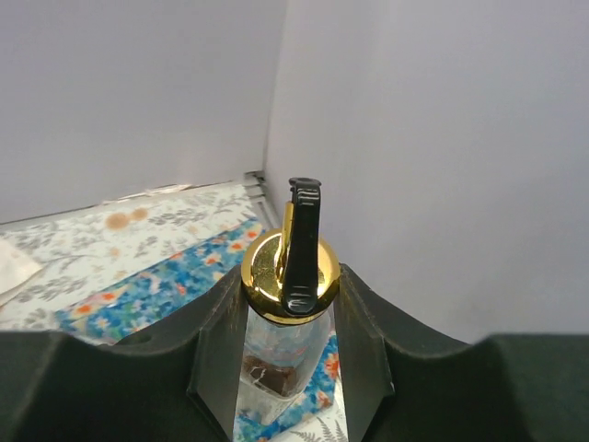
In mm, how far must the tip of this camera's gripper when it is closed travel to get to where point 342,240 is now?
385

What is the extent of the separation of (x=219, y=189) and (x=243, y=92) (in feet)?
0.671

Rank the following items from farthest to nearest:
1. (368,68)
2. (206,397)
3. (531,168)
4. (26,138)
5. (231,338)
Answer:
(26,138) → (368,68) → (531,168) → (231,338) → (206,397)

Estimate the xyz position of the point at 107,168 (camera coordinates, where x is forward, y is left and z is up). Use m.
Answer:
(0.644, 0.337, 0.101)

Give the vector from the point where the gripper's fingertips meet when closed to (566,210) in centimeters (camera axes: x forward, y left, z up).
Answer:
(8.9, -18.2, 2.9)

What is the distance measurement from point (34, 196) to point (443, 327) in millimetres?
678

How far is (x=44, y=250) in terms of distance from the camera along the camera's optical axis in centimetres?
60.3

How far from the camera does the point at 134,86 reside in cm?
55.0

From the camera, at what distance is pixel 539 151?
0.247 meters

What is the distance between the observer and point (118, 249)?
24.69 inches

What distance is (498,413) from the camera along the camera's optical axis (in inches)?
1.35

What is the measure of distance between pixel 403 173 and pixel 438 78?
0.327 feet

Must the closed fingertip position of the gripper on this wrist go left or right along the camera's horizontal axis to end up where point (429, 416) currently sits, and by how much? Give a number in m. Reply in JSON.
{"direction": "right", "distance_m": 0.020}

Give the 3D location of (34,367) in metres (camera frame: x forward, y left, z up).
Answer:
(0.031, 0.023, -0.013)

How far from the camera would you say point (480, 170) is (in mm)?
294

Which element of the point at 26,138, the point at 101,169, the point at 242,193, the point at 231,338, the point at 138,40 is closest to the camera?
the point at 231,338

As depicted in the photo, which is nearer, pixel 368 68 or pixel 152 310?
pixel 368 68

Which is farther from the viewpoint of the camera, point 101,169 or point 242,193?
point 242,193

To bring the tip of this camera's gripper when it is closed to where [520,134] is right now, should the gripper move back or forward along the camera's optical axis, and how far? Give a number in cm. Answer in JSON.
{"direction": "forward", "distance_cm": 10.8}

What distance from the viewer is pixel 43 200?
640 millimetres

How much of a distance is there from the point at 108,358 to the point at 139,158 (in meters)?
0.684

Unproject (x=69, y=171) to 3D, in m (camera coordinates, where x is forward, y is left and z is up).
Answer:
(0.618, 0.389, 0.092)

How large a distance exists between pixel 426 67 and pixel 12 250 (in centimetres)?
65.0

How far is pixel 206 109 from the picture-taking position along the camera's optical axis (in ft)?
2.070

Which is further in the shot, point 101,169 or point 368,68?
point 101,169

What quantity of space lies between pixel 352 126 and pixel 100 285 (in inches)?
18.27

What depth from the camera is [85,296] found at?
566 mm
